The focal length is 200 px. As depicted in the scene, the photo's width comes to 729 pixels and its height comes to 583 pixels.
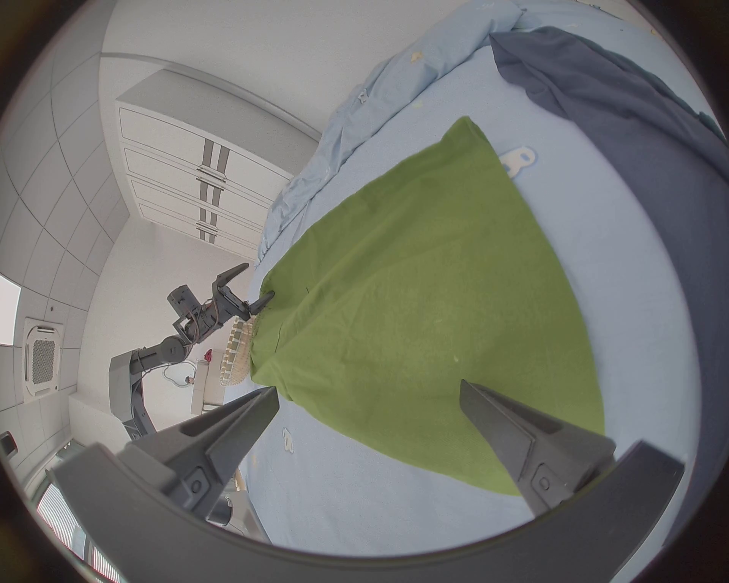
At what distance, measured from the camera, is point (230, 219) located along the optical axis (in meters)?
1.57

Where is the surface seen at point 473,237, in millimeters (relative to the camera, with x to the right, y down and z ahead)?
(78, -39, 127)

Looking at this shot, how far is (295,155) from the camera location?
1156 millimetres

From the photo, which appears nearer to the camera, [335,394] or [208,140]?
[335,394]

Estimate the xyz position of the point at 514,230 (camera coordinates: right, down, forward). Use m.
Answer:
(0.099, -0.041, 0.107)

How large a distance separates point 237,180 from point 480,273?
1.63 meters

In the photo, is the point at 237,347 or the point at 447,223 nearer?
the point at 447,223

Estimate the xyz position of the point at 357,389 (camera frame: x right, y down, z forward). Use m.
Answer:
(-0.005, 0.072, 0.137)

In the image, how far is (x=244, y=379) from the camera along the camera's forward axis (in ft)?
1.83

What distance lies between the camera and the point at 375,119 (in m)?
0.36

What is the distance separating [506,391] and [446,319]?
55 millimetres

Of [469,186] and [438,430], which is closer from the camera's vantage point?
[438,430]

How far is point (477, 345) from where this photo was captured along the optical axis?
0.329ft

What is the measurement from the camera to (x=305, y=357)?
0.590 feet

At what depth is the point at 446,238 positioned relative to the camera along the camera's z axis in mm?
143

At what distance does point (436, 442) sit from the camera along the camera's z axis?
0.296 feet

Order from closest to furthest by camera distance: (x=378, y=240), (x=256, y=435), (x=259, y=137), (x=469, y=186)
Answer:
(x=256, y=435) → (x=469, y=186) → (x=378, y=240) → (x=259, y=137)

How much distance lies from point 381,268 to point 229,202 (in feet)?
5.85

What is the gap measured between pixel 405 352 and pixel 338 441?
133 millimetres

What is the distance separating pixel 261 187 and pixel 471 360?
5.198 ft

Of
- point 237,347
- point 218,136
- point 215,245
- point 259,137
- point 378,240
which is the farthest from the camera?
point 215,245

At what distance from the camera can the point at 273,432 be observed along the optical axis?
0.29 meters

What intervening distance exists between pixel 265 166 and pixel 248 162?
0.12 metres
